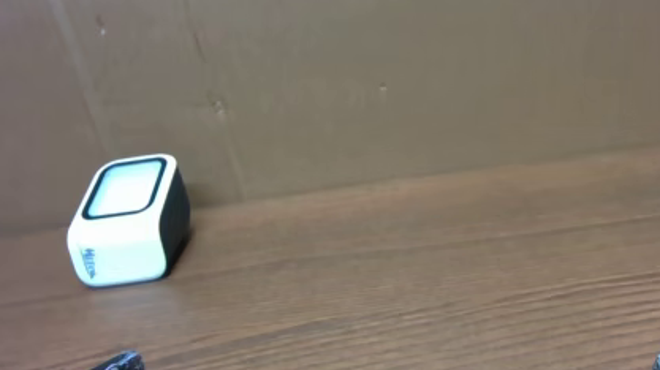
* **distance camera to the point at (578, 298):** 373 millimeters
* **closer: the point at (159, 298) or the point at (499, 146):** the point at (159, 298)
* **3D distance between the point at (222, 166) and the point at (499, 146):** 344 millimeters
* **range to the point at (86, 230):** 516 millimeters
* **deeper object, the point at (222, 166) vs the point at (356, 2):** the point at (222, 166)
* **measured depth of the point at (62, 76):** 629 millimeters
